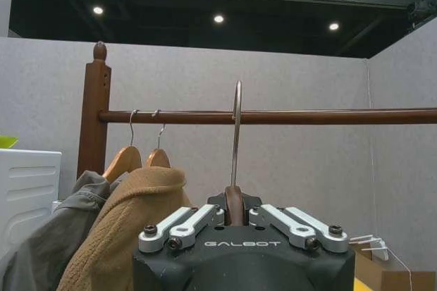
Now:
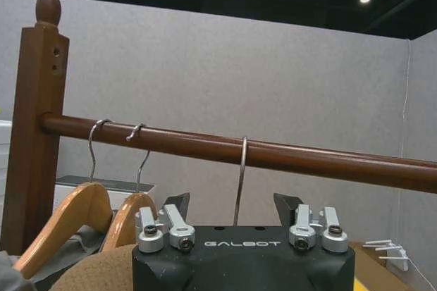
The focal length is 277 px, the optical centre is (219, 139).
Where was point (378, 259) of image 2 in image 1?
[363, 252]
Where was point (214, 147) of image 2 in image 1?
[201, 117]
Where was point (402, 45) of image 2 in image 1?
[361, 63]
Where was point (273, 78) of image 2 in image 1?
[253, 98]
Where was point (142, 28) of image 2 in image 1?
[136, 63]
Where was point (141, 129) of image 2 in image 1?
[159, 112]
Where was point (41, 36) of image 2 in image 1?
[98, 67]
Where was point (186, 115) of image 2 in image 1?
[179, 135]
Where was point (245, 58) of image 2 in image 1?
[228, 83]
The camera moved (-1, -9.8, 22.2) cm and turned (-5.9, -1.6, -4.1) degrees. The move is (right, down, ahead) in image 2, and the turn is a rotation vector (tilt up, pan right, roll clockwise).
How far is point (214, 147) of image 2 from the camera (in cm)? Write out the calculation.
Same point in image 1: (201, 117)
Lens distortion: small
Without the rotation = (201, 117) rotated by (5.9, 1.6, 4.1) degrees = (211, 87)
Disparity in y = 87 - 147 = -60 px
Pixels from centre = 87 - 139 = -52 px
Depth = (focal length * move down - pixels from centre * move ahead) / disparity = (277 * (-9.8) - (-52) * 22.2) / (-60) = (-2714.6 - (-1154.4)) / (-60) = -1560.2 / (-60) = 26.0 cm
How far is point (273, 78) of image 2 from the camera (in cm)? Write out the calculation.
Same point in image 1: (253, 98)
Lens distortion: small
Without the rotation = (253, 98) rotated by (5.9, 1.6, 4.1) degrees = (266, 71)
Disparity in x = 266 - 273 = -7 px, too small to triangulate
Depth ≈ 185.1 cm
